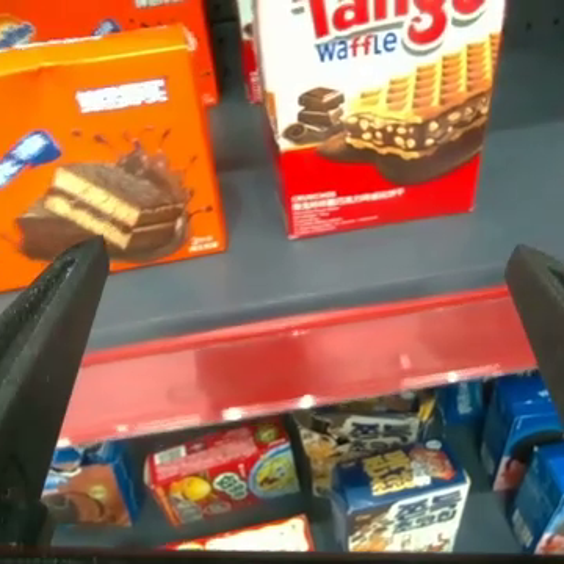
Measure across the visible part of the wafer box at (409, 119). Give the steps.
Actual size ~ 9.9 cm
Edge pixels: (270, 119), (488, 119)
Size in pixels = 488 - 270 = 218 px
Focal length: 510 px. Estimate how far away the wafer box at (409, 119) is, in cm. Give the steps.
Depth = focal length * actual size / size in pixels = 510 * 9.9 / 218 = 23.2 cm
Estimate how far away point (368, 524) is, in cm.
41.4
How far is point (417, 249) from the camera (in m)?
0.239
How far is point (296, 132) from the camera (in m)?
0.221
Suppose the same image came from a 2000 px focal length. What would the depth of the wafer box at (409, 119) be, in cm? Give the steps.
Depth = focal length * actual size / size in pixels = 2000 * 9.9 / 218 = 90.8 cm
